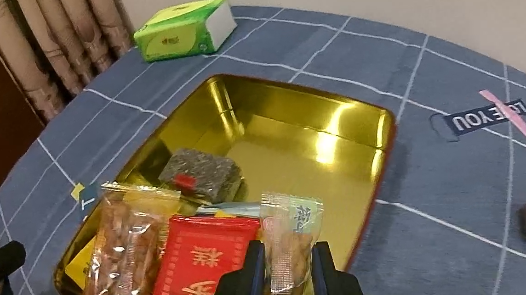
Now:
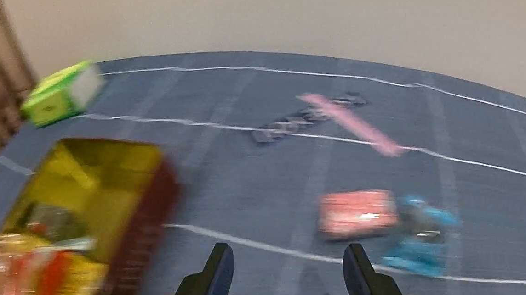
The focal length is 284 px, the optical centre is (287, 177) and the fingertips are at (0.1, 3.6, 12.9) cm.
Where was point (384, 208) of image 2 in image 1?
out of view
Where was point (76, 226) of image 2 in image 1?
[238, 186]
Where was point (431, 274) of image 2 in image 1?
out of view
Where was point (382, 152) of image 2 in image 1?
out of view
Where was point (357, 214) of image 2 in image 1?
out of view
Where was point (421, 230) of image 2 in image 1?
out of view
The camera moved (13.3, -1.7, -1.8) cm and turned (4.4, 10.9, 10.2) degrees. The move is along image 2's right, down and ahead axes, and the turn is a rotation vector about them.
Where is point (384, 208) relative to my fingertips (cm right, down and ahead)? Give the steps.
Same point in image 1: out of view, so can't triangulate
Depth: about 20.2 cm
Right of the camera: about 7.3 cm
Down from the camera: about 2.3 cm
From the fingertips = (right, down, depth) - fingertips = (7.3, 2.3, 20.2) - (0.1, 3.6, 12.9) = (7.2, -1.3, 7.3) cm
Would closing now pinch that exact spot? no
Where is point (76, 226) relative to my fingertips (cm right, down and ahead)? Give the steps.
Same point in image 1: (238, 186)
Lens distortion: too large to triangulate
Depth: about 22.1 cm
Right of the camera: about -20.9 cm
Down from the camera: about 4.9 cm
From the fingertips = (right, down, depth) - fingertips = (-20.9, 4.9, 22.1) - (0.1, 3.6, 12.9) = (-21.0, 1.3, 9.2) cm
Would closing now pinch that exact spot? no
